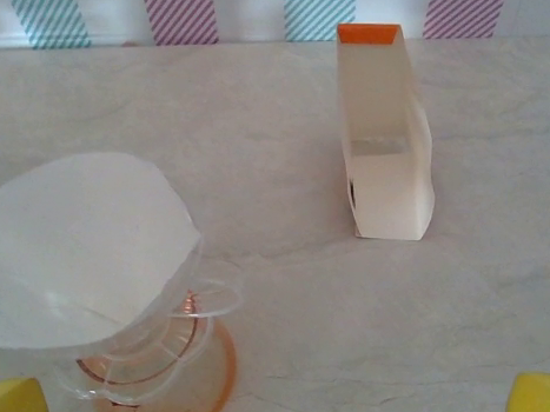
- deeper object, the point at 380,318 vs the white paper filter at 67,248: the point at 380,318
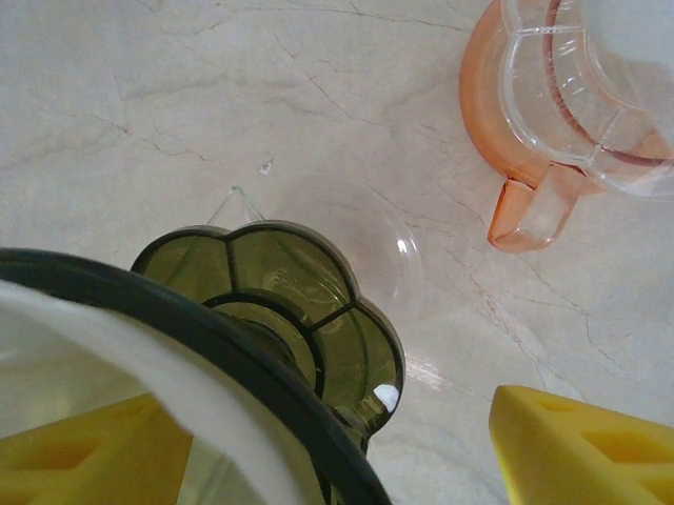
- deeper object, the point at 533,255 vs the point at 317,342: the point at 533,255
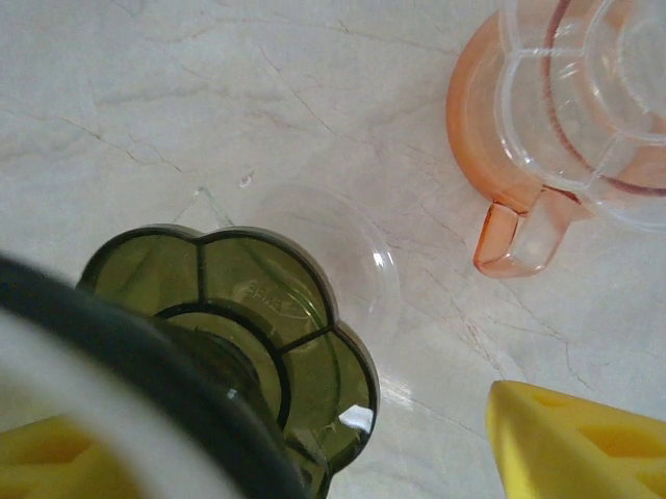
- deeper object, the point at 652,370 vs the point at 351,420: the point at 652,370
